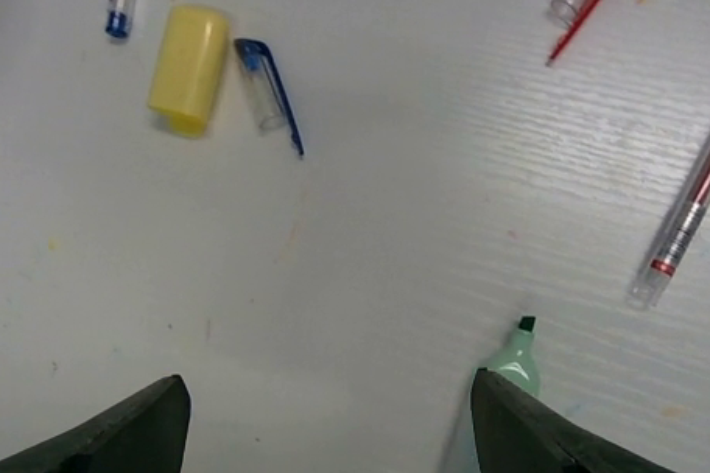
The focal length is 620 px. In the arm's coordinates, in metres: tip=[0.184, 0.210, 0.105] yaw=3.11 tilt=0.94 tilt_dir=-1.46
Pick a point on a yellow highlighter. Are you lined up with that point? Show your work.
Yellow highlighter: pixel (196, 36)
Where the gripper would land, going straight down: (378, 372)
Offset right in the image ≈ -0.062 m
Offset up in the image ≈ 0.123 m
Image right, in the arm's axes = (cos(yaw), sin(yaw)) = (cos(3.11), sin(3.11)) = (-1.000, 0.032)
Image up, in the arm's axes = (-sin(yaw), cos(yaw)) = (-0.032, -1.000)
Move = offset right × image right + offset up × image up = -0.062 × (-1.000, 0.032) + 0.123 × (-0.032, -1.000) = (0.058, -0.125) m
Goal = tip + move = (0.184, 0.210) + (0.058, -0.125) = (0.242, 0.085) m
Length of the move = √(0.058² + (-0.125)²) = 0.138 m
Lined up (within 0.02 m)? 0.138 ≥ 0.02, so no
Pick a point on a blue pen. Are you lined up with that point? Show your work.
Blue pen: pixel (270, 98)
Where the gripper would land, going straight down: (378, 372)
Offset right in the image ≈ -0.039 m
Offset up in the image ≈ 0.105 m
Image right, in the arm's axes = (cos(yaw), sin(yaw)) = (cos(3.11), sin(3.11)) = (-1.000, 0.032)
Image up, in the arm's axes = (-sin(yaw), cos(yaw)) = (-0.032, -1.000)
Move = offset right × image right + offset up × image up = -0.039 × (-1.000, 0.032) + 0.105 × (-0.032, -1.000) = (0.036, -0.106) m
Goal = tip + move = (0.184, 0.210) + (0.036, -0.106) = (0.220, 0.104) m
Length of the move = √(0.036² + (-0.106)²) = 0.112 m
Lined up (within 0.02 m)? 0.112 ≥ 0.02, so no
